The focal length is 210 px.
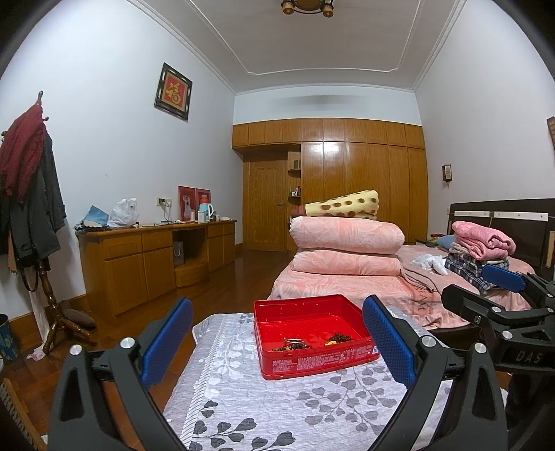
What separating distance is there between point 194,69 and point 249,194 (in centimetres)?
264.9

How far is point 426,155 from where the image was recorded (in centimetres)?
293.4

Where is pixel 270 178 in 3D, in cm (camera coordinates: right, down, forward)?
(-14.8, -113.6, 412.3)

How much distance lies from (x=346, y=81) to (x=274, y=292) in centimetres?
397.5

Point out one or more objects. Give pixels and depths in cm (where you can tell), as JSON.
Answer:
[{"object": "grey leaf-patterned cloth", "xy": [263, 409], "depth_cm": 24.4}, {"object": "red tin box", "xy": [313, 362], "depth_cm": 32.7}, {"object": "silver ring-shaped bangle", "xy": [293, 341]}, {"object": "bed", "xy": [346, 287], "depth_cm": 97.1}, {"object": "wooden desk", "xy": [156, 256], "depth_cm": 158.4}, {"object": "coat stand", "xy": [51, 297]}]

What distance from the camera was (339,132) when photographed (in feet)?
10.674

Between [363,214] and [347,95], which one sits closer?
[363,214]

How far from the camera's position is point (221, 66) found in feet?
8.652

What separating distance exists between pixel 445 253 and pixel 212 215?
2721 mm

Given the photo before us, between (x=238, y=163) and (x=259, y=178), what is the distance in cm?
52.6

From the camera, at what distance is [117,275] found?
3.898 feet

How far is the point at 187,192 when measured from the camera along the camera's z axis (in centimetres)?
261.5

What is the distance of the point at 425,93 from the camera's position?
241.1 centimetres

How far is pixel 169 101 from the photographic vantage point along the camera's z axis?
1970 mm

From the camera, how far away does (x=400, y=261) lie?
3.653ft

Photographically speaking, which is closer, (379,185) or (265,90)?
(379,185)

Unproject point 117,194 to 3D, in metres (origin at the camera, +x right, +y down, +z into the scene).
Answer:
(-1.484, -0.392, 1.548)
